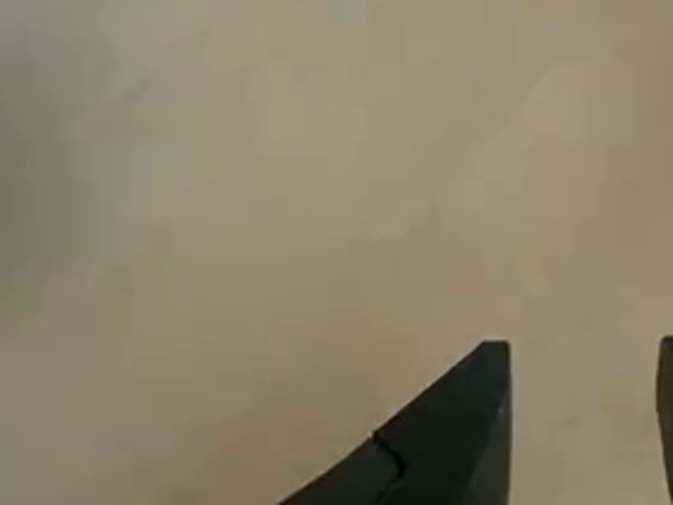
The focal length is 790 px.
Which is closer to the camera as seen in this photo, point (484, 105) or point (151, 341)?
point (151, 341)

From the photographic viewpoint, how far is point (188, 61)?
21.3 cm

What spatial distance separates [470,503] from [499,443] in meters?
0.016

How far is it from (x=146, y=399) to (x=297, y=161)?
0.068 metres

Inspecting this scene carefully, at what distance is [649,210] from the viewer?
0.710 feet

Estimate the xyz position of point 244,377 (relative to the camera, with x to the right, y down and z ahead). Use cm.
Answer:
(-2.1, 3.0, 19.5)

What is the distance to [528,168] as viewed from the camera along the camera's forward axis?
216mm

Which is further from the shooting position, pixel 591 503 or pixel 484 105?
pixel 484 105

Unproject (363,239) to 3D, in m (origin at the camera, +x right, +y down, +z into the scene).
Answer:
(0.008, -0.003, 0.206)

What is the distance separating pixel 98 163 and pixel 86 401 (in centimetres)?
5.7

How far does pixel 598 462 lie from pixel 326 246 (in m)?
0.090

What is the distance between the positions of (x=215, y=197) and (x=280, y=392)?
51mm

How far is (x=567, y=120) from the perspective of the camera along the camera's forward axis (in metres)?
0.221

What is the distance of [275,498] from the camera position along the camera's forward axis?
0.622 feet

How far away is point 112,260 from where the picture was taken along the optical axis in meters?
0.199

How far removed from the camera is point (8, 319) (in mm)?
194

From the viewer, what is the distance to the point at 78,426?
190 mm

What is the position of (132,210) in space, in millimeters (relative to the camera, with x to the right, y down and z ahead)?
(-48, -10, 202)

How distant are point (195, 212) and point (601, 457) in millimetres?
121

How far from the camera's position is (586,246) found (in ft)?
0.695
